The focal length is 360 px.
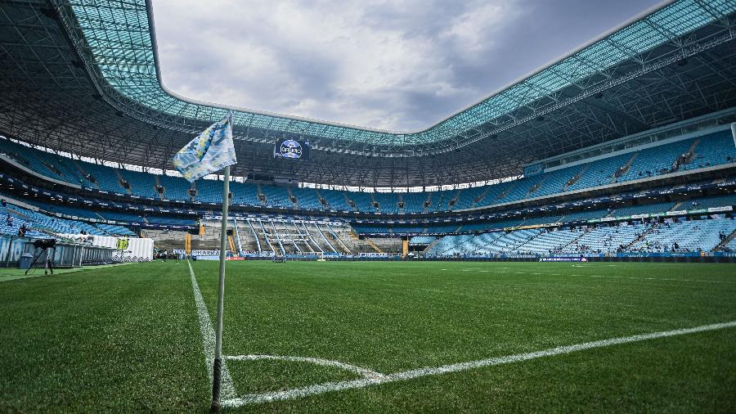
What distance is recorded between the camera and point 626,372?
2.86 metres

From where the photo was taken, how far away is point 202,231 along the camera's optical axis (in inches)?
2259

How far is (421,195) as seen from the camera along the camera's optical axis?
250 ft

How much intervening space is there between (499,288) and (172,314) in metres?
8.07

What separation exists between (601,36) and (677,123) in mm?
24005

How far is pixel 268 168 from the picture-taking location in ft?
228

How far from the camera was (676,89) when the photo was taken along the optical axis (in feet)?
119

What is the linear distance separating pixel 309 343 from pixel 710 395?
329 centimetres

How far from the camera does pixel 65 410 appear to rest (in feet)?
7.20

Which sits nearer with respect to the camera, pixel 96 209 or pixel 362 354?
pixel 362 354

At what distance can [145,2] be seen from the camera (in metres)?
23.6

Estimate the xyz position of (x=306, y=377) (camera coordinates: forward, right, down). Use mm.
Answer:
(2820, -490, 1353)

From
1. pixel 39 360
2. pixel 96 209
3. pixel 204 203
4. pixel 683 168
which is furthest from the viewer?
pixel 204 203

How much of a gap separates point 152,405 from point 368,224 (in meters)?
72.3

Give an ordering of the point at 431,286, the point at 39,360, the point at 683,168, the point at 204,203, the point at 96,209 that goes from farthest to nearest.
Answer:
the point at 204,203, the point at 96,209, the point at 683,168, the point at 431,286, the point at 39,360

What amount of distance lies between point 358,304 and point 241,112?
44.1m

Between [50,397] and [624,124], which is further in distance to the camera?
[624,124]

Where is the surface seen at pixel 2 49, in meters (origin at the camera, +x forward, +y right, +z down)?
(26.97, -27.70, -11.94)

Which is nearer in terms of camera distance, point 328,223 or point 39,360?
point 39,360

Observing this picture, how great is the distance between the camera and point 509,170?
66.1 m

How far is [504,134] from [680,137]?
20.0 m

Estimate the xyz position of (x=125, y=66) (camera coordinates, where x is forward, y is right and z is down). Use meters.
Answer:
(31.17, -21.26, -12.30)

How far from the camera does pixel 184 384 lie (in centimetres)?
267
